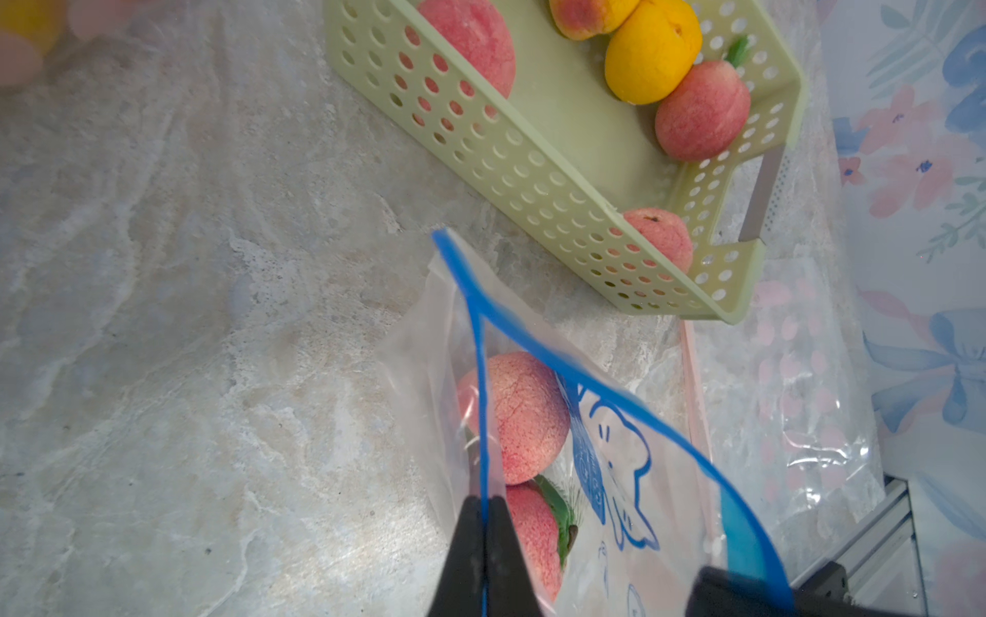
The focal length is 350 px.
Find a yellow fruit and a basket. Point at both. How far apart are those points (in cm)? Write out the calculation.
Yellow fruit: at (655, 46), depth ≈ 24.2 cm
Basket: at (570, 183), depth ≈ 17.6 cm
Gap in the image plane ≈ 13.6 cm
Depth gap = 24.2 - 17.6 = 6.6 cm
Straight-line distance = √(gap in the image plane² + depth gap²) = √(13.6² + 6.6²) = 15.1 cm
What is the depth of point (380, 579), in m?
0.198
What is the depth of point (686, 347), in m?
0.311
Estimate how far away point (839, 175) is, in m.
0.449
